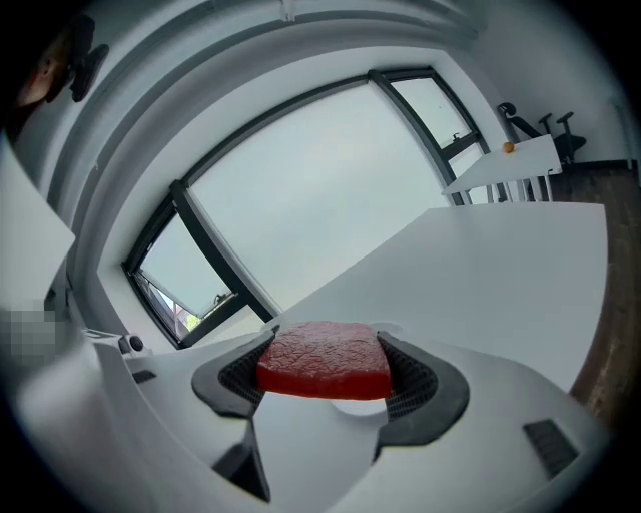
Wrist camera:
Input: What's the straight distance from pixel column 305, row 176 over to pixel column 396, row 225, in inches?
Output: It's about 26.3 inches.
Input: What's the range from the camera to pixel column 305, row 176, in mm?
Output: I'd say 846 millimeters.
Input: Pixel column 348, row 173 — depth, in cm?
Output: Estimated at 86.6 centimeters.
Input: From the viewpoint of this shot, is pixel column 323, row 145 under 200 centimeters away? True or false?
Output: True
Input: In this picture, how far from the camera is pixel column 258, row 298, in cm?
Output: Approximately 86.7 centimeters.
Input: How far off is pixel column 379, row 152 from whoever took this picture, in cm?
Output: Close to 85.5 centimeters.
